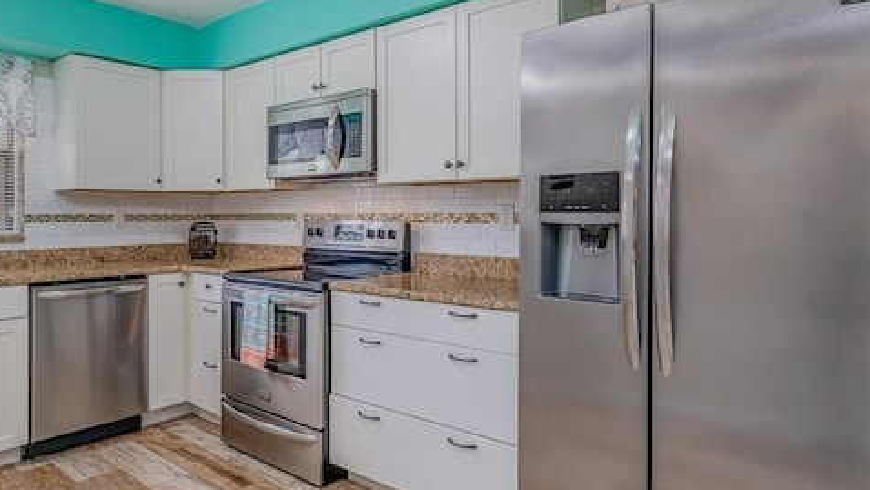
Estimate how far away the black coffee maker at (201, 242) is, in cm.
410.2
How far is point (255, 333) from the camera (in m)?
2.982
